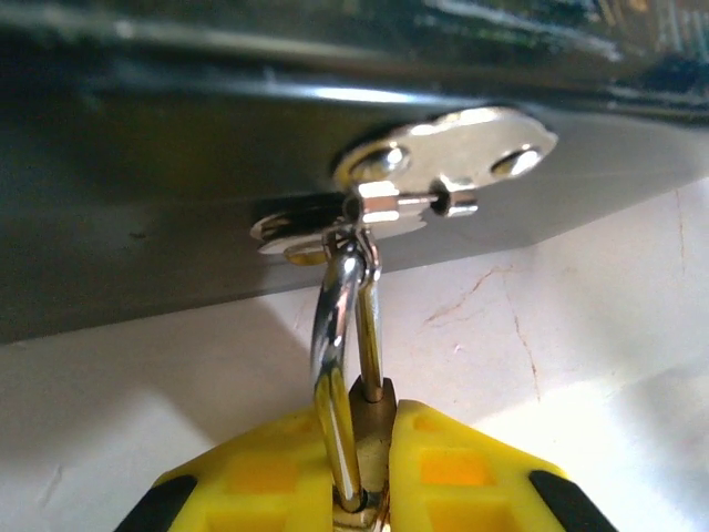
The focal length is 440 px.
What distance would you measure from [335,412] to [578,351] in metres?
0.129

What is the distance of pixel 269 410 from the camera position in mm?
102

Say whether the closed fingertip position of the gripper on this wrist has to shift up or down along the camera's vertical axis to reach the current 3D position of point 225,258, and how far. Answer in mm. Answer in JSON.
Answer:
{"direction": "up", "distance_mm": 36}

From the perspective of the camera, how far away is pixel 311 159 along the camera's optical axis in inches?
1.81

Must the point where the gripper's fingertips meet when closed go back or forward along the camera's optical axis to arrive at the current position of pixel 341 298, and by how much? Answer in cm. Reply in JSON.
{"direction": "back", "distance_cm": 3.6}

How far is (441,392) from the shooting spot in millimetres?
126

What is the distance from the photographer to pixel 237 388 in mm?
100

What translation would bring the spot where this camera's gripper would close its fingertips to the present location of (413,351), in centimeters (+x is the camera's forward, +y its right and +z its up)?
(3.2, 1.5, 1.0)

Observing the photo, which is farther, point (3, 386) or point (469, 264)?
point (469, 264)

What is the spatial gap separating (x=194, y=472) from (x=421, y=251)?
69mm

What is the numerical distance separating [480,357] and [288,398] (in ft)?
0.207

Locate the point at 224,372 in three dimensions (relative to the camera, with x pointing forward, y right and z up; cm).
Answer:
(10.0, -3.0, -2.5)

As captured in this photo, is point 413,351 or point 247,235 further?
point 413,351

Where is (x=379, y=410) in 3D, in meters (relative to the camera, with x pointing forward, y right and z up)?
(0.084, 0.005, -0.028)

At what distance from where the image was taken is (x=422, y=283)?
133mm

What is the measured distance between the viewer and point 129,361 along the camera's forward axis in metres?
0.091

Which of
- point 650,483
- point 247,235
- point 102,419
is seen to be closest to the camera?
point 247,235

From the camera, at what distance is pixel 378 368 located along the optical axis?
0.082 m

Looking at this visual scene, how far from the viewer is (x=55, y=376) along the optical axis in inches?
3.34

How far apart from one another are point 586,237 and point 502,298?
0.060 meters

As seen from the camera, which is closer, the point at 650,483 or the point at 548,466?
the point at 548,466

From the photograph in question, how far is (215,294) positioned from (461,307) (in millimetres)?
78

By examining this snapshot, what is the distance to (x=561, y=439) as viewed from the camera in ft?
0.469

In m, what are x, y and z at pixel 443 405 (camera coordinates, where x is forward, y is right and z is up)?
(0.125, 0.025, -0.040)

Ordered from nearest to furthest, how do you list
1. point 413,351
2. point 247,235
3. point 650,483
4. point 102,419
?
point 247,235 < point 102,419 < point 413,351 < point 650,483

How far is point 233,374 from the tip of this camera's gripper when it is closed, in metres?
0.032
